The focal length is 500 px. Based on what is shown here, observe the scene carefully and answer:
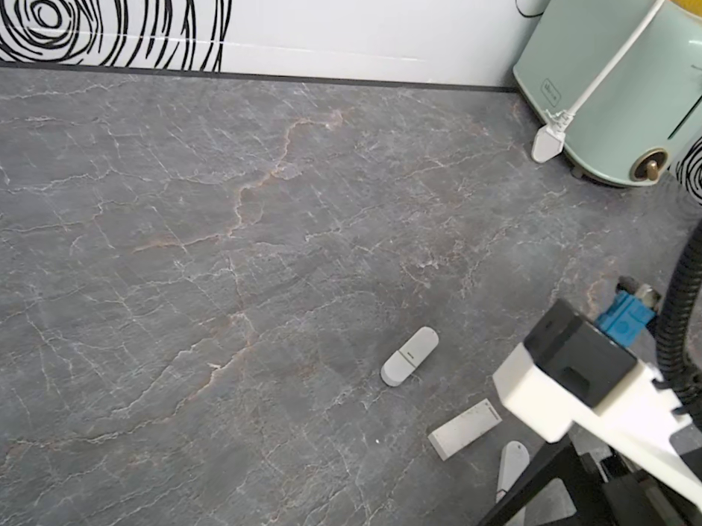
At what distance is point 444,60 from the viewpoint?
0.657 meters

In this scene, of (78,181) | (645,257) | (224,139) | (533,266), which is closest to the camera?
(78,181)

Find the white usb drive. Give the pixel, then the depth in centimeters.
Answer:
(465, 428), 31.7 centimeters

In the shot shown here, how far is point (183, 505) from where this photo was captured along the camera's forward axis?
0.236 metres

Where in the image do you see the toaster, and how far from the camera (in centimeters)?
[638,89], 53.9 centimeters

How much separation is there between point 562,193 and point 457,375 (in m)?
0.309

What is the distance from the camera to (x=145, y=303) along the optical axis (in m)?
0.303

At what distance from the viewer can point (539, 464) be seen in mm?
262

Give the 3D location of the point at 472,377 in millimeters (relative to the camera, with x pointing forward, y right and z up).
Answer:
(357, 88, -80)

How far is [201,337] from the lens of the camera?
0.301m

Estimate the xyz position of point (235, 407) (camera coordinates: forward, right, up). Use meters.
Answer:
(0.279, -0.066, -0.079)

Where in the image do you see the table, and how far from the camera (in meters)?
[24, 276], 0.287 meters

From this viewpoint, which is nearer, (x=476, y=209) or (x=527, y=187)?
(x=476, y=209)

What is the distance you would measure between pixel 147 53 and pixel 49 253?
0.796 ft

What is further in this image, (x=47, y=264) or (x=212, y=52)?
(x=212, y=52)

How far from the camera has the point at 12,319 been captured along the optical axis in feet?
0.878

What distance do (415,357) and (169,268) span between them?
171mm

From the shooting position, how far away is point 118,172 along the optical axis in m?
0.362

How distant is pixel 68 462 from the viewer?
23.1cm

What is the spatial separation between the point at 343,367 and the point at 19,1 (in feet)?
1.173
